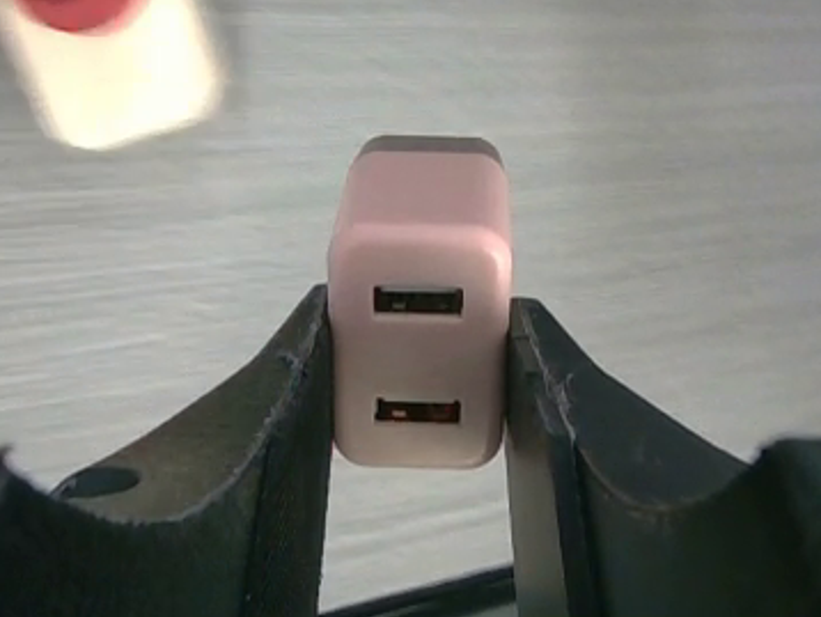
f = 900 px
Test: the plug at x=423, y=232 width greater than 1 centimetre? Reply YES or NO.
YES.
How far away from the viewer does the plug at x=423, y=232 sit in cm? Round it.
13 centimetres.
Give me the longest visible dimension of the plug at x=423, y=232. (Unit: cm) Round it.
5 centimetres.
